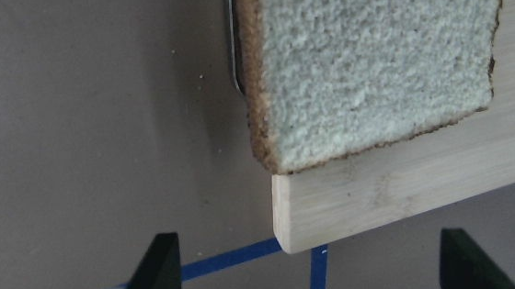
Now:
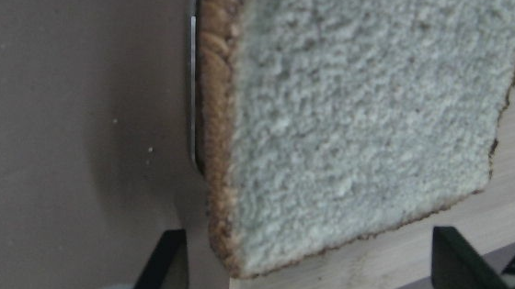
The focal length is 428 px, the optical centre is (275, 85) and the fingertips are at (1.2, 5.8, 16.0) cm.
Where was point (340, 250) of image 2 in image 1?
[361, 157]
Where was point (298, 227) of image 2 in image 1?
[323, 133]
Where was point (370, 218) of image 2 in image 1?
[384, 128]
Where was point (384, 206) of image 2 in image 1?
[396, 118]
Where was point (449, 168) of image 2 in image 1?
[452, 85]
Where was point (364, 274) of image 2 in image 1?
[389, 195]
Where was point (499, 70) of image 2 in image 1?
out of view
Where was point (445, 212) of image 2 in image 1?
[454, 128]
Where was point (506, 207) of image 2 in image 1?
out of view
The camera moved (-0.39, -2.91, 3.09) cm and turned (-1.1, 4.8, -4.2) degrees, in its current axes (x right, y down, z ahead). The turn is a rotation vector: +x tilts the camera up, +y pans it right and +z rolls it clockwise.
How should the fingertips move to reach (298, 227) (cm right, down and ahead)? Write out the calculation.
Match in image 1: (323, 133)
Lens distortion: small
With the camera's turn undone = (323, 133) rotated by (1.1, -4.8, 4.2) degrees = (284, 127)
Disparity in y = 127 − 227 = -100 px
Pixels from centre = 127 − 85 = 42 px
Depth = (focal length × move down − pixels from centre × move ahead) / disparity = (428 × (-2.91) − 42 × 3.09) / (-100) = (-1245.48 − 129.78) / (-100) = -1375.26 / (-100) = 13.8 cm
Right of the camera = (x − centre x) × depth / focal length = (298 − 275) × 13.8 / 428 = 0.7 cm
Down from the camera = (y − centre y) × depth / focal length = (227 − 85) × 13.8 / 428 = 4.6 cm
From the fingertips = (right, down, depth) − fingertips = (0.7, 4.6, 13.8) − (1.2, 5.8, 16.0) = (-0.5, -1.2, -2.2) cm
Would closing now pinch that exact spot? maybe
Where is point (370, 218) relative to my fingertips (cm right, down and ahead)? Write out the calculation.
Match in image 1: (384, 128)
Lens distortion: small
With the camera's turn undone = (384, 128) rotated by (1.1, -4.8, 4.2) degrees = (343, 125)
Disparity in y = 125 − 218 = -93 px
Pixels from centre = 125 − 85 = 40 px
Depth = (focal length × move down − pixels from centre × move ahead) / disparity = (428 × (-2.91) − 40 × 3.09) / (-93) = (-1245.48 − 123.6) / (-93) = -1369.08 / (-93) = 14.7 cm
Right of the camera = (x − centre x) × depth / focal length = (370 − 275) × 14.7 / 428 = 3.3 cm
Down from the camera = (y − centre y) × depth / focal length = (218 − 85) × 14.7 / 428 = 4.6 cm
From the fingertips = (right, down, depth) − fingertips = (3.3, 4.6, 14.7) − (1.2, 5.8, 16.0) = (2.1, -1.2, -1.3) cm
Would closing now pinch that exact spot? maybe
